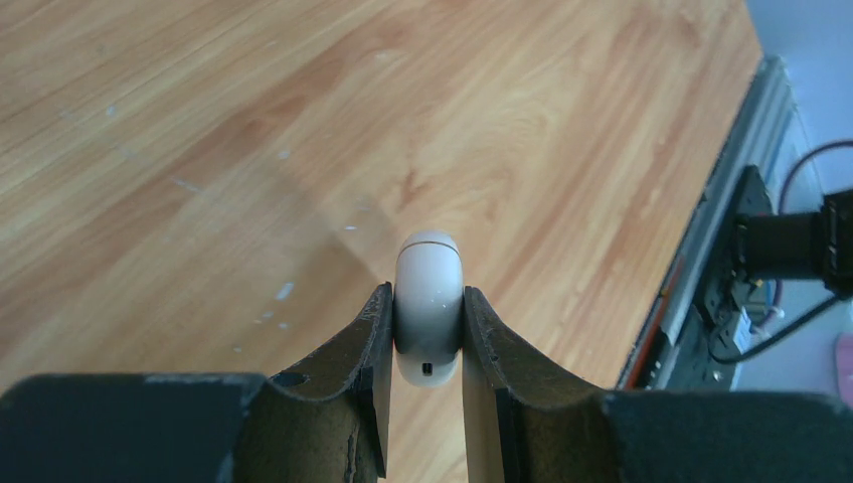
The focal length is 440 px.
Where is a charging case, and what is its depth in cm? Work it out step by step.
Position in the image: (429, 264)
Endpoints: (429, 230), (429, 386)
Apparent size = 386 - 230 = 156 px
Real size ~ 5.0 cm
Distance = focal length * real size / apparent size = 440 * 5.0 / 156 = 14.1 cm
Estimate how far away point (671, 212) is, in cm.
36.1
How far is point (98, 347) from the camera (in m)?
0.14
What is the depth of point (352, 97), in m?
0.19
